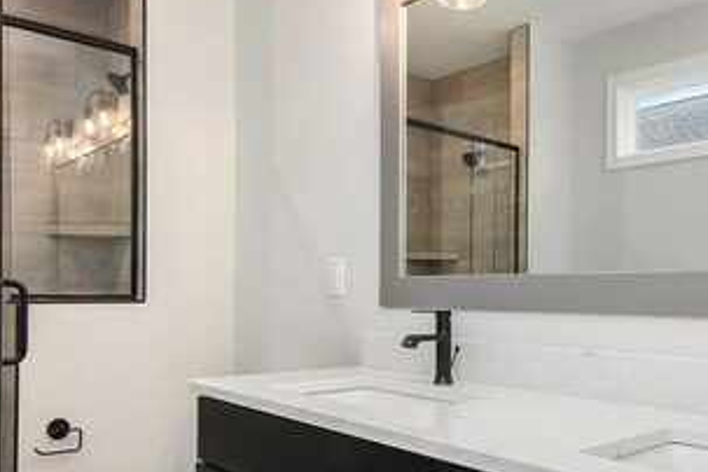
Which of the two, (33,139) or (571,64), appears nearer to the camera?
(571,64)

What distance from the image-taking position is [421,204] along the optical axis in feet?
6.34

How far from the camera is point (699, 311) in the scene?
1.25 metres

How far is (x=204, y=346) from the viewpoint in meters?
2.69

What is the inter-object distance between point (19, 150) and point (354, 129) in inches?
47.3

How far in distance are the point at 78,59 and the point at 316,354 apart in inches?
53.7

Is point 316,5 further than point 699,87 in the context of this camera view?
Yes

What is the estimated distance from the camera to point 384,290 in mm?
2016

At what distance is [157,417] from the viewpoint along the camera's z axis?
101 inches

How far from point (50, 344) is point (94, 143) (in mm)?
742

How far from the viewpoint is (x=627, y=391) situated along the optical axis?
1343mm

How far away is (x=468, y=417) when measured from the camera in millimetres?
1229

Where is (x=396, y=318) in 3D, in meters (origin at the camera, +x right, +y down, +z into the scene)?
(0.13, 0.25, 2.00)

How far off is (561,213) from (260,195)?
1.36m

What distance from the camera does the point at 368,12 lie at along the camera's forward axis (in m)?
2.17

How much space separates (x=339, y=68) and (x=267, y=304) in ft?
2.89

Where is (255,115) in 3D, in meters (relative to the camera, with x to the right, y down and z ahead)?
(-0.36, -0.44, 2.67)

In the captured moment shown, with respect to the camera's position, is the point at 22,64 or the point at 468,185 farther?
the point at 22,64

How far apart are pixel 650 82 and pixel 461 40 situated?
23.1 inches

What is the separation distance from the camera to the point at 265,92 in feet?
8.59

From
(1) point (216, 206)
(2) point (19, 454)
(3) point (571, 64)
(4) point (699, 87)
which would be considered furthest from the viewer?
(1) point (216, 206)

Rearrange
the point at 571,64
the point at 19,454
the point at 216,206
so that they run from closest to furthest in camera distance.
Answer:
the point at 571,64 → the point at 19,454 → the point at 216,206

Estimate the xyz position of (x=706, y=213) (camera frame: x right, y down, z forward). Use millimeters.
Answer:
(675, -41, 1273)
